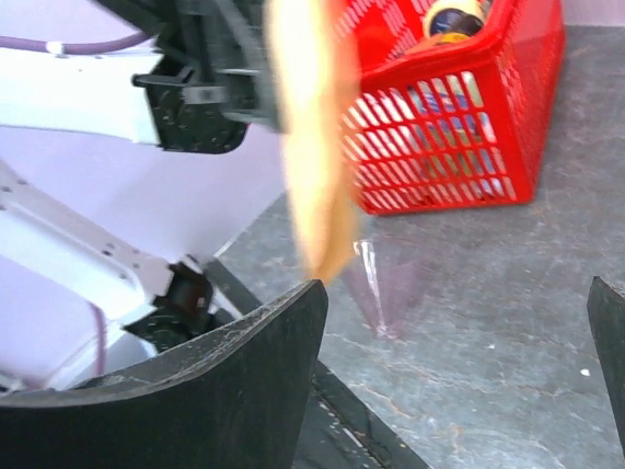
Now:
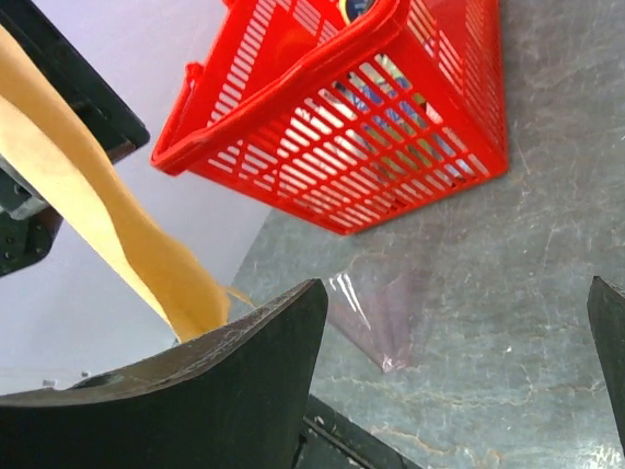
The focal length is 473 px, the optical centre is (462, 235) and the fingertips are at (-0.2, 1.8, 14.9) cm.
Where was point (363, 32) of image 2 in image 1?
[465, 51]
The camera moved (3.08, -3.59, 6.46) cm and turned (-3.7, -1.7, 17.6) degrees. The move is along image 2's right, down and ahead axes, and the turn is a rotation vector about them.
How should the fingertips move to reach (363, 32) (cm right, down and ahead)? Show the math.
Match in image 1: (465, 51)
Lens distortion: small
Corrected for the turn = (465, 51) rotated by (3.7, 1.7, -17.6) degrees = (417, 21)
Shift in x = 417 - 363 = 54 px
Pixels from centre = 417 - 462 = -45 px
Depth = (focal length × move right - pixels from centre × move ahead) / shift = (473 × 3.08 - (-45) × 6.46) / 54 = (1456.84 - (-290.7)) / 54 = 1747.54 / 54 = 32.4 cm
Right of the camera = (x - centre x) × depth / focal length = (363 - 462) × 32.4 / 473 = -6.8 cm
Down from the camera = (y - centre y) × depth / focal length = (32 - 235) × 32.4 / 473 = -13.9 cm
From the fingertips = (right, down, depth) - fingertips = (-6.8, -13.9, 32.4) - (-0.2, 1.8, 14.9) = (-6.6, -15.7, 17.5) cm
Would closing now pinch that exact spot? no
